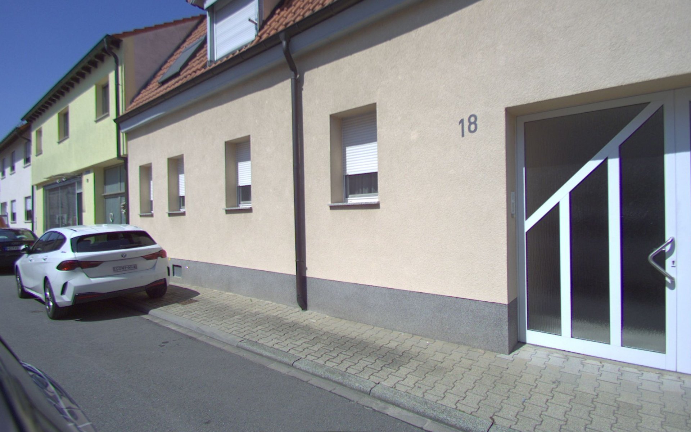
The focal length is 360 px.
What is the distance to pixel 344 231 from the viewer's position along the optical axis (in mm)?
4982

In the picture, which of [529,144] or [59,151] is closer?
[529,144]

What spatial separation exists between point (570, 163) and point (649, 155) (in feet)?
1.99

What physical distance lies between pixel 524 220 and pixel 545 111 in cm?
114

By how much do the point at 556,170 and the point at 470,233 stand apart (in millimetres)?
1045

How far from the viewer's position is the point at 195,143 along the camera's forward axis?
7619 mm

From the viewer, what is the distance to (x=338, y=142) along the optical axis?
5360mm

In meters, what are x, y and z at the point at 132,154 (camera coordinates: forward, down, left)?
(9.87, -1.61, 5.70)

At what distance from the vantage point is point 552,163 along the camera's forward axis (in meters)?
3.75

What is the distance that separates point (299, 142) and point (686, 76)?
4.31 meters

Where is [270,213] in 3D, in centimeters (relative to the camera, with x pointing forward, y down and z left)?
(603, -2, 118)

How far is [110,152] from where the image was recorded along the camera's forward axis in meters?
10.8

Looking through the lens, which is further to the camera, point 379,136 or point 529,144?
point 379,136

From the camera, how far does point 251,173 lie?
6.35 meters

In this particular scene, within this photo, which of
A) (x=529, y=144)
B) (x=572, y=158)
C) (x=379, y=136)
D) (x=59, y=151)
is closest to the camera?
(x=572, y=158)

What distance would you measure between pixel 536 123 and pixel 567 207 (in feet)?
2.94

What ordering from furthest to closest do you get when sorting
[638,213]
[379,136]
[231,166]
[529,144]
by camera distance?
[231,166], [379,136], [529,144], [638,213]

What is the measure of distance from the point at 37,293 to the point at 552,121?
819 centimetres

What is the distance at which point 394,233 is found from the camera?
4.49m

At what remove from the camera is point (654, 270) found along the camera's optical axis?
10.5 feet

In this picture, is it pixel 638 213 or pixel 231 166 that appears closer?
pixel 638 213

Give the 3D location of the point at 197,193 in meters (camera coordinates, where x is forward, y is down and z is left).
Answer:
(7.62, -0.44, 3.03)

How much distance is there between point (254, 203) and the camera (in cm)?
630
